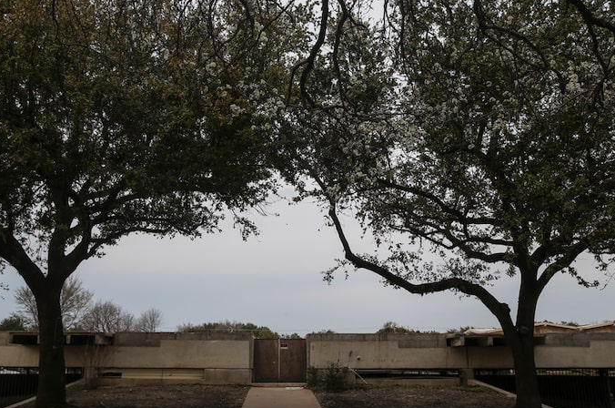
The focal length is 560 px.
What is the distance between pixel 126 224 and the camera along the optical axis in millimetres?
15234

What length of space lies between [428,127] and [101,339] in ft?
45.2

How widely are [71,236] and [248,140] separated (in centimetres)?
465

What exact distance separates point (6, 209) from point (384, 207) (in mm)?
9220

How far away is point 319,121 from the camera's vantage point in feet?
32.2

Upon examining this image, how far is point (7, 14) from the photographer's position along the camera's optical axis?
11.5 meters

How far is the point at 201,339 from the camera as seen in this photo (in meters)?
20.3

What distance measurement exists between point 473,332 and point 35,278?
17.3 metres

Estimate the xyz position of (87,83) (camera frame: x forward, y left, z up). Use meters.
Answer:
(11.85, 4.69, 2.57)

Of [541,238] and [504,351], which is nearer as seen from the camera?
[541,238]

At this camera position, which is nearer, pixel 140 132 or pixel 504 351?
pixel 140 132

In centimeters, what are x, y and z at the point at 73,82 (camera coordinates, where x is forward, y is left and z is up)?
(1136, 480, 249)

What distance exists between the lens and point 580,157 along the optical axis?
486 inches

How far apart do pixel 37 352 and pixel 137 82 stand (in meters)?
12.8

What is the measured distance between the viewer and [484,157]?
44.3 ft

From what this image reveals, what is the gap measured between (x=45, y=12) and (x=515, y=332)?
13463 mm

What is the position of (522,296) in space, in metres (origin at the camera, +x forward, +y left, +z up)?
(15.10, -5.66, -2.43)

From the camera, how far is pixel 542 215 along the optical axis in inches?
469

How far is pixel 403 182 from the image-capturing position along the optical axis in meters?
14.6

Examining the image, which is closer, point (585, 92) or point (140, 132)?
point (585, 92)

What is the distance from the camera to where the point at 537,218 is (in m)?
11.7

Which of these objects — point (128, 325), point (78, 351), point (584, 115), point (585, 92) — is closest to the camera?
point (585, 92)

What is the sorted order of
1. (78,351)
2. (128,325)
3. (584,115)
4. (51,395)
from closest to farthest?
(584,115), (51,395), (78,351), (128,325)
